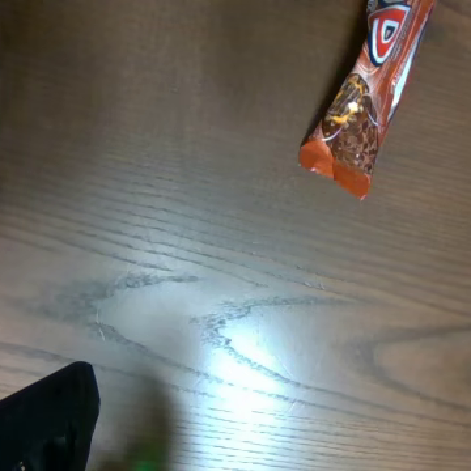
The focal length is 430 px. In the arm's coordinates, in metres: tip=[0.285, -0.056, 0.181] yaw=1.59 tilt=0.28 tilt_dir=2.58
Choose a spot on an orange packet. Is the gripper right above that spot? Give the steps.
Orange packet: at (339, 151)
Where the gripper would land: (250, 224)
Gap right in the picture ≈ 0.052 m
Gap up in the picture ≈ 0.048 m
Picture right, in the arm's axes = (cos(yaw), sin(yaw)) = (cos(1.59), sin(1.59)) = (-0.019, 1.000)
Picture up, in the arm's axes = (-sin(yaw), cos(yaw)) = (-1.000, -0.019)
Move = gap right × picture right + gap up × picture up = 0.052 × (-0.019, 1.000) + 0.048 × (-1.000, -0.019) = (-0.049, 0.051) m
Goal = tip + move = (0.285, -0.056) + (-0.049, 0.051) = (0.236, -0.005) m
Distance to move = √((-0.049)² + 0.051²) = 0.071 m
Lined up (within 0.02 m)? 0.071 ≥ 0.02, so no
